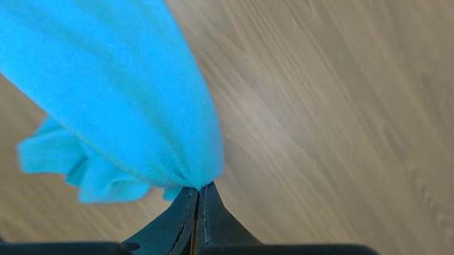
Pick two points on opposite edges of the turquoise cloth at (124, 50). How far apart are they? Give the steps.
True span ≈ 15.2 cm
Edge pixels: (27, 95), (177, 27)
Apparent span = √((177 - 27)² + (95 - 27)²) = 165 px
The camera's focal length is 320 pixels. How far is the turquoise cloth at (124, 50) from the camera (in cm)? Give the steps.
Distance = focal length × true span / apparent span = 320 × 15.2 / 165 = 29.5 cm
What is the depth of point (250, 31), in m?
0.296
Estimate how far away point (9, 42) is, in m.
0.276
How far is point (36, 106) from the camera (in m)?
0.306
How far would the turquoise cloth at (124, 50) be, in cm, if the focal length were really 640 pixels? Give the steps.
Distance = focal length × true span / apparent span = 640 × 15.2 / 165 = 59.0 cm
